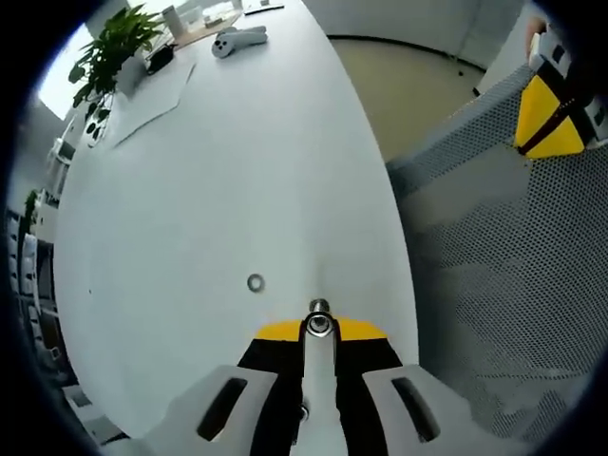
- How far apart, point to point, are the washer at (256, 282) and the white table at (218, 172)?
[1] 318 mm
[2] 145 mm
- 2
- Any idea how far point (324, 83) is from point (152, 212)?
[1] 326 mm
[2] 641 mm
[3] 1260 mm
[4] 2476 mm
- 1
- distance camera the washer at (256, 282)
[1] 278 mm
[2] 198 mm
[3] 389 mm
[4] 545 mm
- 2
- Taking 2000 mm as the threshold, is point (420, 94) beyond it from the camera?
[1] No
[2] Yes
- 1
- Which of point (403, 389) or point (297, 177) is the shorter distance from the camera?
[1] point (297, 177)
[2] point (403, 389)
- 2
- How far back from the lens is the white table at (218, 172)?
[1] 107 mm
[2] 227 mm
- 2
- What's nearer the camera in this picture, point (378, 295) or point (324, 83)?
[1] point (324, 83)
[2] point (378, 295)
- 2
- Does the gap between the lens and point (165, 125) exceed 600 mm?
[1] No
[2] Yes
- 1
